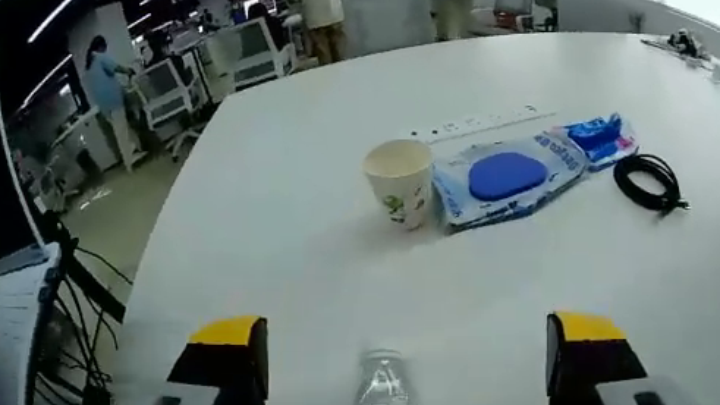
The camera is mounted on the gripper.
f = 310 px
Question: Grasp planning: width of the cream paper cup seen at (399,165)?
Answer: 6.1 cm.

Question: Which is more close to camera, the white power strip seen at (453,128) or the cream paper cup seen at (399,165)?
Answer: The cream paper cup.

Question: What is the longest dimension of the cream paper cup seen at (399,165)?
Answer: 8.8 cm.

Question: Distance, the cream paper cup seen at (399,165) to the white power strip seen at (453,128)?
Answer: 20.4 cm.

